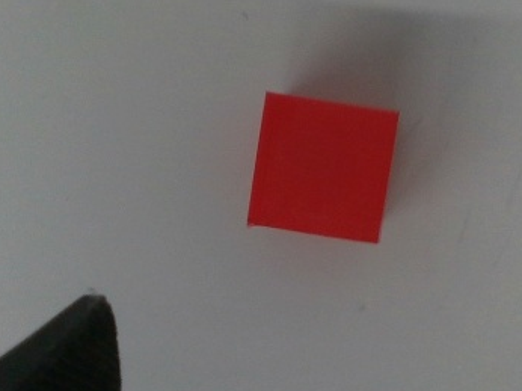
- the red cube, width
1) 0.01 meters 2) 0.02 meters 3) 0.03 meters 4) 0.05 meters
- 4)
